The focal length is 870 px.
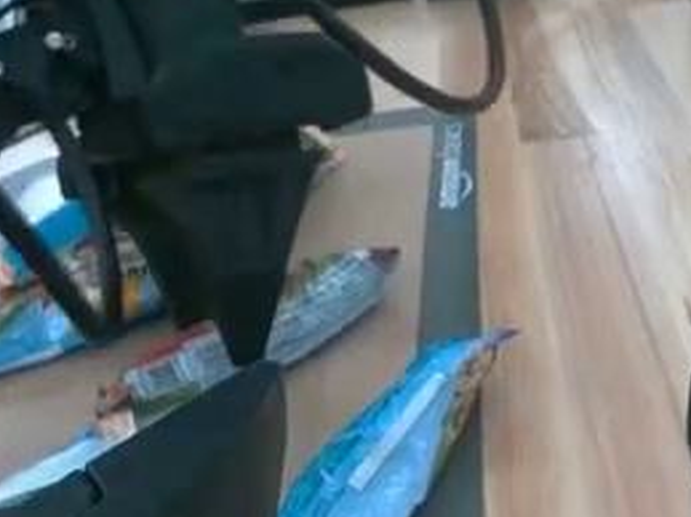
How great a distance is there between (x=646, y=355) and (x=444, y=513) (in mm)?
96

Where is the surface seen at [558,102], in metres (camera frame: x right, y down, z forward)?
(0.123, -0.089, 0.489)

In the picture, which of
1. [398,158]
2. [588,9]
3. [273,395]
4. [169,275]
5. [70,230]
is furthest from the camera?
[588,9]

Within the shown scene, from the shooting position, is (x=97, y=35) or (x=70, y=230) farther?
(x=70, y=230)

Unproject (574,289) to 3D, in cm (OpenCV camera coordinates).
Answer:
(9.2, 1.2, 34.1)

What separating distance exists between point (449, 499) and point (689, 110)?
281mm

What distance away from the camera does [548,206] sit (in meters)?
0.397

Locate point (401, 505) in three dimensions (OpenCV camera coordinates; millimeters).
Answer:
(17, 72, 255)

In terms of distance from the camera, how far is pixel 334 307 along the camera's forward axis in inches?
13.24

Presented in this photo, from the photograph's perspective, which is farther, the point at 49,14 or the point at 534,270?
the point at 534,270

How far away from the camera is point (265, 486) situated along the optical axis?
0.095 meters

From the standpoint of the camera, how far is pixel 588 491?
259mm

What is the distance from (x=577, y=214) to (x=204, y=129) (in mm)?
196

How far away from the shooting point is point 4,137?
28.1 centimetres

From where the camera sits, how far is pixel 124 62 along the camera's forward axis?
0.281 meters

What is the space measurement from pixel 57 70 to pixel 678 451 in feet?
0.758

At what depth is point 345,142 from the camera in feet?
1.636

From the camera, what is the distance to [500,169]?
1.429 feet

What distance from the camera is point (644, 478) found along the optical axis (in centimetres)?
25.8

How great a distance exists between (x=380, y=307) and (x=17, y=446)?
0.483 feet

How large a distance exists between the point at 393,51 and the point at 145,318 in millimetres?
309

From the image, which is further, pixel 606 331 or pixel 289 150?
pixel 606 331

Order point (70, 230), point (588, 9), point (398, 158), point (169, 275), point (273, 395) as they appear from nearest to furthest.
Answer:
point (273, 395) < point (169, 275) < point (70, 230) < point (398, 158) < point (588, 9)
